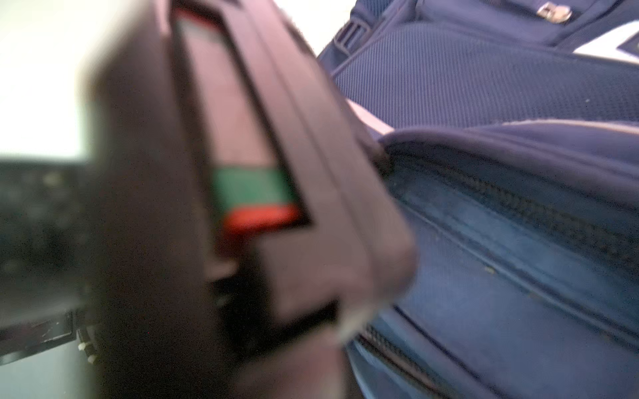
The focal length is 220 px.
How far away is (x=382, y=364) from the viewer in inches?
2.50

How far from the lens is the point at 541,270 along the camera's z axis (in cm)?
6.1

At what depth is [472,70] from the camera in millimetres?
111

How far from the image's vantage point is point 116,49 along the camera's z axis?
49mm

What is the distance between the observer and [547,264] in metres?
0.060

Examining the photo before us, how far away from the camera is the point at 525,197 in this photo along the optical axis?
6.0 cm

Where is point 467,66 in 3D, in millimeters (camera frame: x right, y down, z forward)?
(77, -61, 114)

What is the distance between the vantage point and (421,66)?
0.408ft

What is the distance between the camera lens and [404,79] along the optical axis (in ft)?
0.408

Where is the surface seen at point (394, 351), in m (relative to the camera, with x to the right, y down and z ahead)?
(0.034, 0.063, 0.095)

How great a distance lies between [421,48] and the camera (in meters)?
0.129

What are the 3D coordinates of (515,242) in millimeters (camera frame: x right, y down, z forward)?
(57, 13, 64)

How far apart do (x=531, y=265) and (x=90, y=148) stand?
109 millimetres
